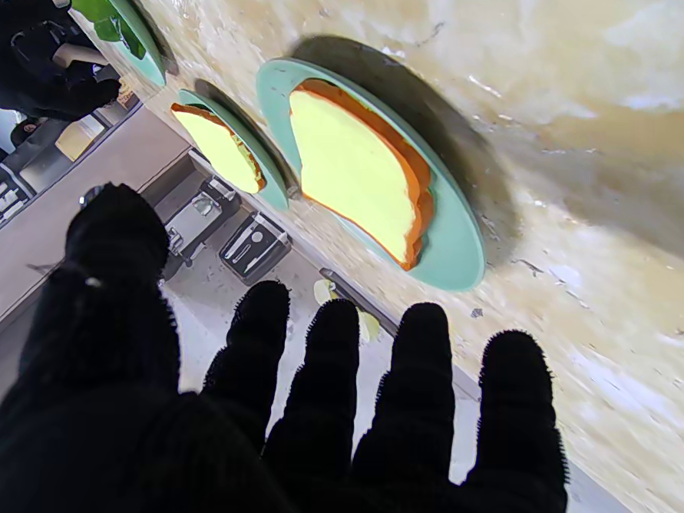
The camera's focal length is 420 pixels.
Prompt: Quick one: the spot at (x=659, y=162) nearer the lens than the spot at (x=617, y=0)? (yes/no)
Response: No.

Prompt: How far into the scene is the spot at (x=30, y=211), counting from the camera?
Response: 815 mm.

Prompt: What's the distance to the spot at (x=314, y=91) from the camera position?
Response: 217 mm.

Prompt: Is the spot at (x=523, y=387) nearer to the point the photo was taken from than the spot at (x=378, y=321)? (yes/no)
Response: Yes.

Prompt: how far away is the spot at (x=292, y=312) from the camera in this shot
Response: 671 mm.

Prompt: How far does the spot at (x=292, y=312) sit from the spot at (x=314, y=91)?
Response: 491 mm.

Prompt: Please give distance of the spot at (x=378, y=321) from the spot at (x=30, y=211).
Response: 768 mm.

